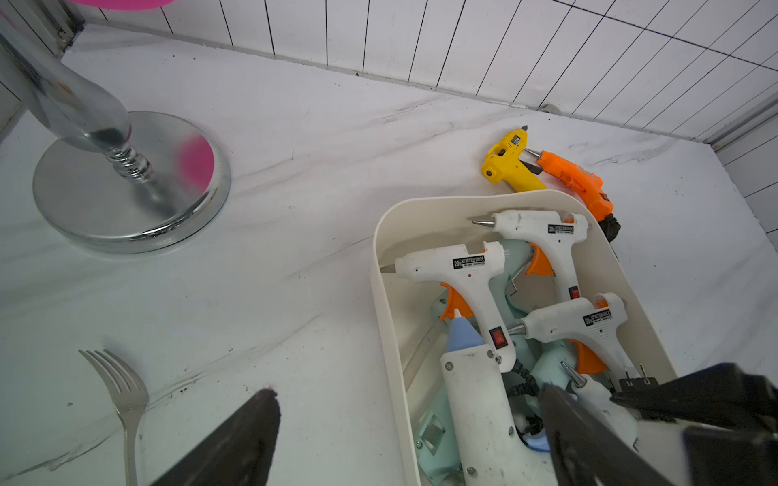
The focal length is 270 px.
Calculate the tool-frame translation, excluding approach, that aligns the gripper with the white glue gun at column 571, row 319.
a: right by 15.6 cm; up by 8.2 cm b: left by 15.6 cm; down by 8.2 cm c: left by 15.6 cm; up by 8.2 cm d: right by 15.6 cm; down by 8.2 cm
d
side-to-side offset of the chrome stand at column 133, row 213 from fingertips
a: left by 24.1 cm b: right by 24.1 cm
a
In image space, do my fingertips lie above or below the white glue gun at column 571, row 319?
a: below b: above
a
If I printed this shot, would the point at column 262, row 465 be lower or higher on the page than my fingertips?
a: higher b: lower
b
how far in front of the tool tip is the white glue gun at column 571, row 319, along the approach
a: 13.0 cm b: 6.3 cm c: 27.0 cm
a
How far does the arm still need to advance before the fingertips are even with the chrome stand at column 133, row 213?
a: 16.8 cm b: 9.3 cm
a
